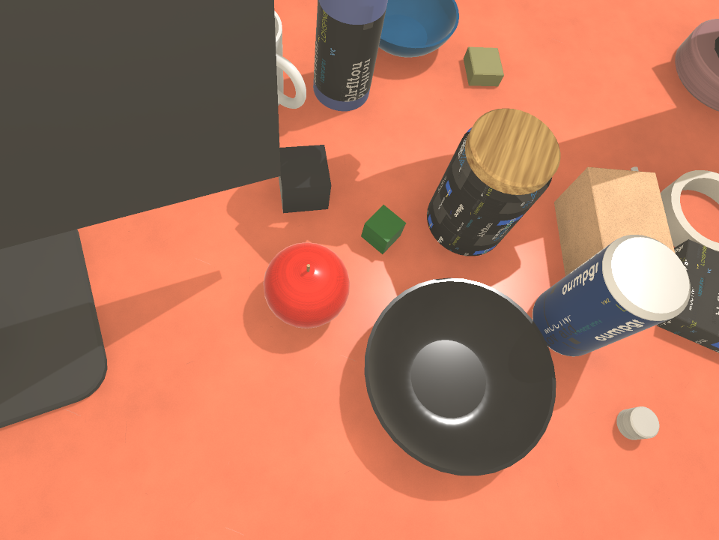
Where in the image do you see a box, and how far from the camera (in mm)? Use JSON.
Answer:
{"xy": [608, 212], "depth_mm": 440}

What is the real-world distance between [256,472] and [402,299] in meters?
0.177

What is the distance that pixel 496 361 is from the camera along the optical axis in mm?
438

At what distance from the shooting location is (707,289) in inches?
18.41

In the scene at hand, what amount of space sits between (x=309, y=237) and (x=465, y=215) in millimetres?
145

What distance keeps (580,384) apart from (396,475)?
18.4 centimetres

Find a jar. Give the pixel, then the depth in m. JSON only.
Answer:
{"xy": [492, 181], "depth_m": 0.370}

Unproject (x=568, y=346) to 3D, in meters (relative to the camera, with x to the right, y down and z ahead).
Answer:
(0.180, 0.066, 0.431)

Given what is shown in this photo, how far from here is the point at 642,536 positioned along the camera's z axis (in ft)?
1.328

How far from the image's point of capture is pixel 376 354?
0.406 metres

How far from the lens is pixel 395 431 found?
38.1 centimetres

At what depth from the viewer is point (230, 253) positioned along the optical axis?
1.484 feet

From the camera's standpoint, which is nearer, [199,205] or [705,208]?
[199,205]

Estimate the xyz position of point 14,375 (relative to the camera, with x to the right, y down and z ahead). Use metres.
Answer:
(-0.263, 0.080, 0.383)

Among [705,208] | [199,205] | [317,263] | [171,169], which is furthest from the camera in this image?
[705,208]

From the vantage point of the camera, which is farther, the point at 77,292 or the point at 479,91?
the point at 479,91

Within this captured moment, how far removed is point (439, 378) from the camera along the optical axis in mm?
429

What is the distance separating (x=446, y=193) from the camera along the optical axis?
42.5 cm

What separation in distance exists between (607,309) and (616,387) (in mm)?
128
